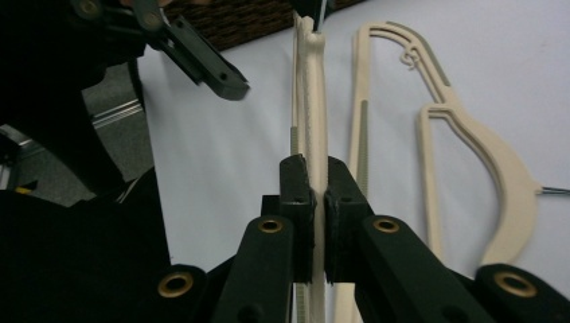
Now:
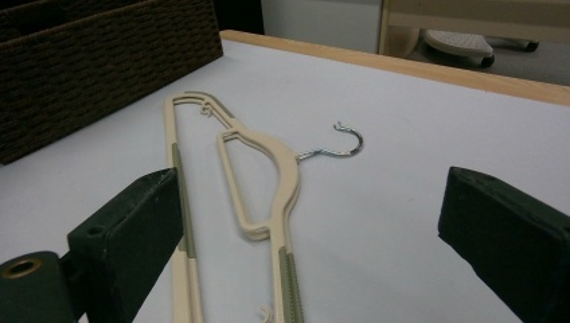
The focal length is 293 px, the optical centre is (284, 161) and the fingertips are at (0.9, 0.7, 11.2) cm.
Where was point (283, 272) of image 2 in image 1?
out of view
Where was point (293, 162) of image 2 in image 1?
[531, 199]
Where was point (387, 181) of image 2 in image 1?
out of view
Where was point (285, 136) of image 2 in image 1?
[520, 144]
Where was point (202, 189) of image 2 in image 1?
[386, 178]
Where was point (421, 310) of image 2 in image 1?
out of view
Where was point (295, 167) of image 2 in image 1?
[531, 208]
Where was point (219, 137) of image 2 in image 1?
[424, 112]
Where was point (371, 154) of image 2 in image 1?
out of view
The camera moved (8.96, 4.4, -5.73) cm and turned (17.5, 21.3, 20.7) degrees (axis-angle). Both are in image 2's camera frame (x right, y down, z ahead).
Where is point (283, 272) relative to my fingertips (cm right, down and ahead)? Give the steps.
In image 1: out of view, so can't triangulate
Depth ≈ 21.0 cm
Right of the camera = (x - centre x) · depth / focal length = (283 - 284) · 21.0 / 293 = -0.1 cm
Down from the camera = (y - centre y) · depth / focal length = (272 - 161) · 21.0 / 293 = 8.0 cm
From the fingertips = (right, down, depth) - fingertips = (-0.1, 8.0, 21.0) - (0.9, 0.7, 11.2) = (-1.0, 7.3, 9.8) cm
Is that point where the fingertips would close? no
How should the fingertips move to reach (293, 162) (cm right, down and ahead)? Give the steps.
In image 1: (531, 199)
Lens distortion: small
With the camera's turn undone = (531, 199) rotated by (-17.5, -21.3, -20.7) degrees = (403, 217)
Disparity in x = 403 - 293 = 110 px
Pixels from centre = 403 - 284 = 119 px
Depth = (focal length · move right - pixels from centre · move ahead) / disparity = (293 · 8.96 - 119 · (-5.73)) / 110 = (2625.28 - (-681.87)) / 110 = 3307.15 / 110 = 30.1 cm
Right of the camera = (x - centre x) · depth / focal length = (293 - 284) · 30.1 / 293 = 0.9 cm
Down from the camera = (y - centre y) · depth / focal length = (162 - 161) · 30.1 / 293 = 0.1 cm
From the fingertips = (right, down, depth) - fingertips = (0.9, 0.1, 30.1) - (0.9, 0.7, 11.2) = (0.0, -0.6, 18.9) cm
Is that point where the fingertips would close? no
